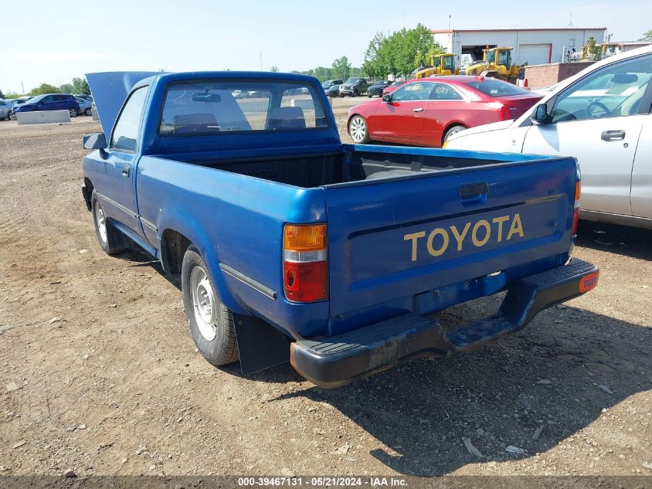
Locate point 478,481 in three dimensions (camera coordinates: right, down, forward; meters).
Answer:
(0.71, 1.10, 2.49)

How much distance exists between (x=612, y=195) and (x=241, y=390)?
13.0 feet

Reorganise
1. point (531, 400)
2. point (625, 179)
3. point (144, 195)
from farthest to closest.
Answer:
point (625, 179) > point (144, 195) > point (531, 400)

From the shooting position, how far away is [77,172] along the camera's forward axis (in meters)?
12.2

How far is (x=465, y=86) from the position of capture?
10.1 m

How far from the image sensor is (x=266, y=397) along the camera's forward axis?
3254mm

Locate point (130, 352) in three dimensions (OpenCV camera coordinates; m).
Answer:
(-1.40, 0.77, 3.84)

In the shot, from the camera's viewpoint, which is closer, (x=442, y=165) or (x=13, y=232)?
(x=442, y=165)

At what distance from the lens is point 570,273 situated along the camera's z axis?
10.7 ft

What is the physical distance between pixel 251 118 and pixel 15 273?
3.10 meters

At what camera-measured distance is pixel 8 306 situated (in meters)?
4.74

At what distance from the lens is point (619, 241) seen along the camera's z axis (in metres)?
5.86

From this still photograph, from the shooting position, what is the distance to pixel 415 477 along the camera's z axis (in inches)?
100.0

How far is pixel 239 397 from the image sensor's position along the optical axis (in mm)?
3254

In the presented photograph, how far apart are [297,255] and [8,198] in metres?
9.07

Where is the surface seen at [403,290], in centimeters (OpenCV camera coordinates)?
(39, 23, 268)

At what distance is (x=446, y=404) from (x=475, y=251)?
2.99 feet

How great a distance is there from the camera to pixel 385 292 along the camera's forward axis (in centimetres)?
261

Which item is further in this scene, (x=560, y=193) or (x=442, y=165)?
(x=442, y=165)

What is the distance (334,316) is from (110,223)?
3.95 metres

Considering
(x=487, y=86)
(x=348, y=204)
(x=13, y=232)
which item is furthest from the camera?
(x=487, y=86)

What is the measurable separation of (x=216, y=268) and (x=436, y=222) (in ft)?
4.01

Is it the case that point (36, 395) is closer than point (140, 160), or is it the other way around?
point (36, 395)
